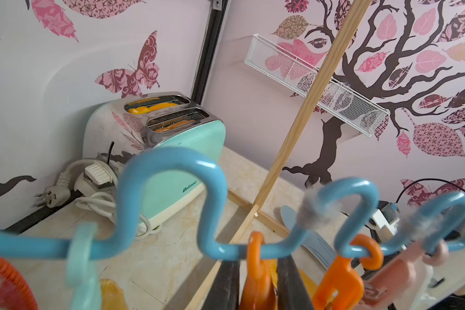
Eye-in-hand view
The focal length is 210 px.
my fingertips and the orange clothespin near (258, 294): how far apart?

~2.0 centimetres.

